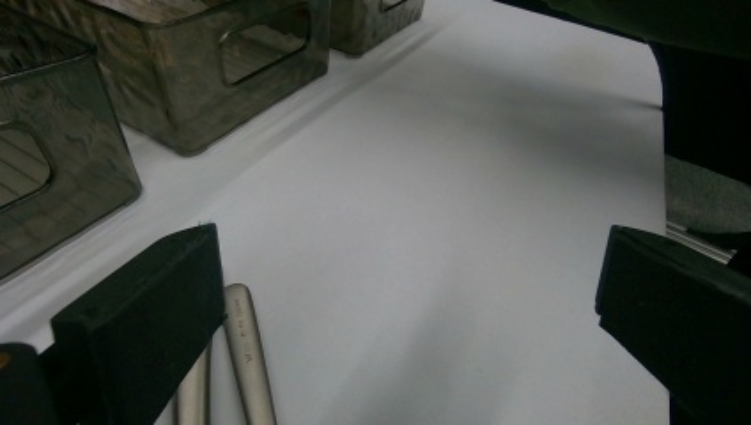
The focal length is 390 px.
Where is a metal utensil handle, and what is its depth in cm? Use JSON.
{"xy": [241, 324], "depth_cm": 16.1}
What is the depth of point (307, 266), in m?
0.190
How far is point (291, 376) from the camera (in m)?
0.153
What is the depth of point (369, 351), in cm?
16.4
